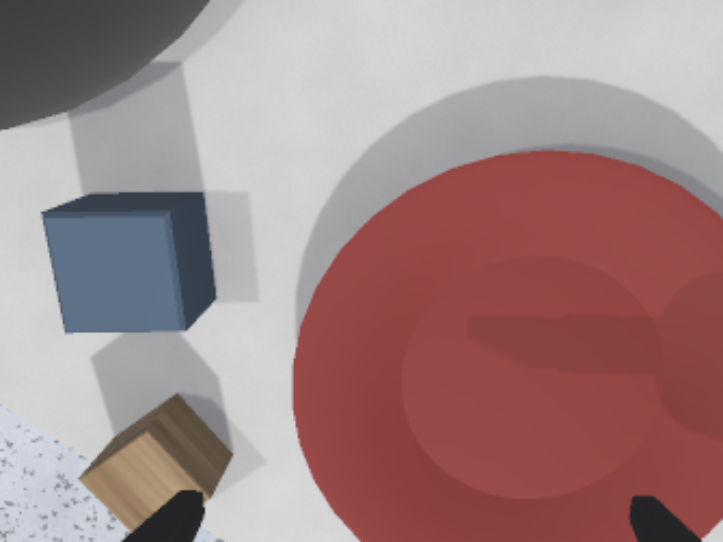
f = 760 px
Q: Could you work out how far sideways the hand must move to line up with the point at (x=601, y=137)?
1) left by 6 centimetres
2) right by 6 centimetres
A: 2
Q: gripper pushed 18 centimetres where it points... still short of the plate seen at (x=536, y=374)?
1) No
2) Yes
A: 1
Q: teleop check: sideways distance from claw to the block seen at (x=156, y=463)?
1) right by 9 centimetres
2) left by 9 centimetres
A: 2
